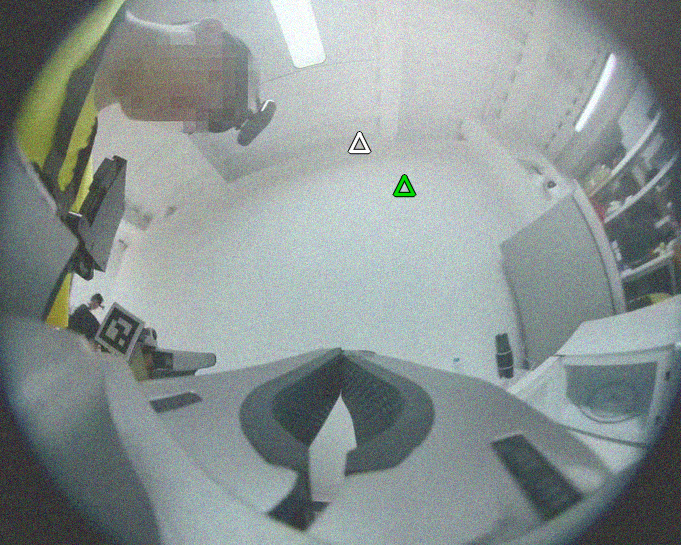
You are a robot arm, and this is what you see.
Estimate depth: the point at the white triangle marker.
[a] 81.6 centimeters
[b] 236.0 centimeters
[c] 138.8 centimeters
c
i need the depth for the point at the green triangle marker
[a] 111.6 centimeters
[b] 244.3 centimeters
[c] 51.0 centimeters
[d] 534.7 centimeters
a
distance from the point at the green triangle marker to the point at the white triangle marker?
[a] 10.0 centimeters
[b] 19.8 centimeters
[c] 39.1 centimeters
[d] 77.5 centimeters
d
